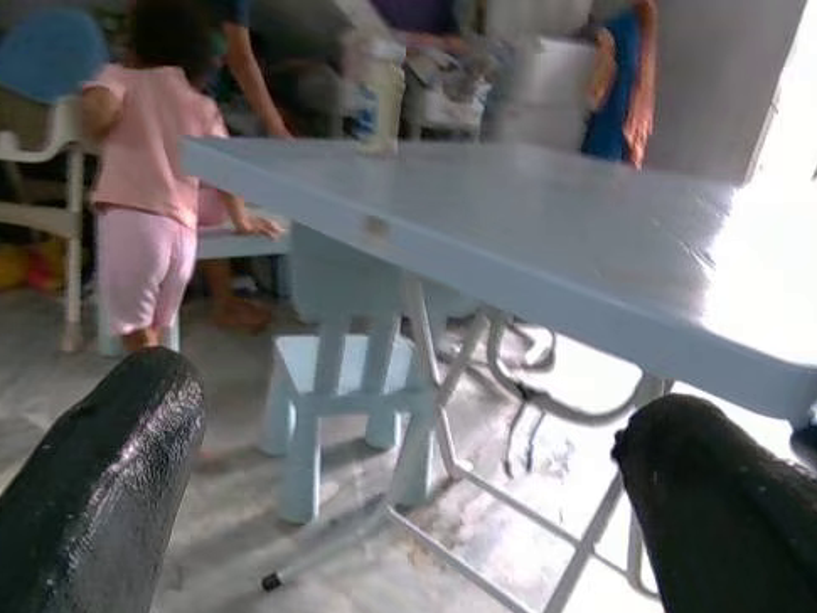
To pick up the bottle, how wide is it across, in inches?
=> 2.3
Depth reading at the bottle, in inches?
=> 34.8
